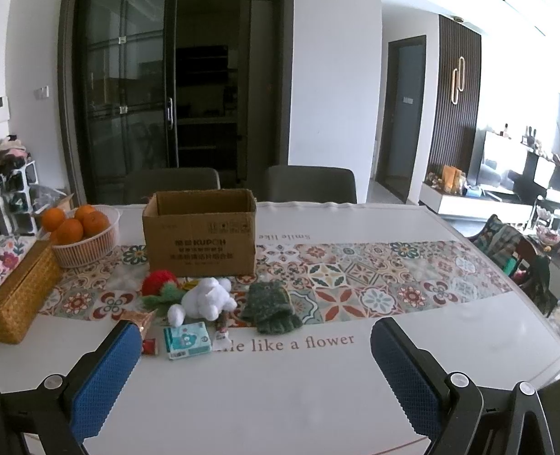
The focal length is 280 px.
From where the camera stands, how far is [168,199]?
0.642 metres

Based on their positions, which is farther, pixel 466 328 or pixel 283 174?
pixel 283 174

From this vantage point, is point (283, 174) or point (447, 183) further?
point (447, 183)

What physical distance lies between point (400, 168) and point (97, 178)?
339.0cm

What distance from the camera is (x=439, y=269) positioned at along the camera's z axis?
0.678 meters

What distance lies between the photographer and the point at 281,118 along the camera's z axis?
1.668m

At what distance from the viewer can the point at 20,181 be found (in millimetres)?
1317

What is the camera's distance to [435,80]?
7.795 feet

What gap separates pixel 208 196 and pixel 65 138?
1616 millimetres

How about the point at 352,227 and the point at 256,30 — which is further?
the point at 256,30

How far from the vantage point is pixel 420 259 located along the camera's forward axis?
72.1 cm

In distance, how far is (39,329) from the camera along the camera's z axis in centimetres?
37.7

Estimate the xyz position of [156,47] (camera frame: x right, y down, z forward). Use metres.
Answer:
(-0.760, -1.180, 1.415)

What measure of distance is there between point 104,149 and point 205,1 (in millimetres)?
1286

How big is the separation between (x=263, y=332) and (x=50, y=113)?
2.047 m

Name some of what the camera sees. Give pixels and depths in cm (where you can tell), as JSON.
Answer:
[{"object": "tissue pack", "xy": [187, 339], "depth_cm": 40.5}, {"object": "open cardboard box", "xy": [201, 234], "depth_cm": 54.6}, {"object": "white plush toy", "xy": [205, 299], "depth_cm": 44.0}, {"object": "floral cover", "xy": [7, 261]}]

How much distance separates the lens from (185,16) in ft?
4.824

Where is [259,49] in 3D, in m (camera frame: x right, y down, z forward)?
(-0.110, -1.210, 1.633)
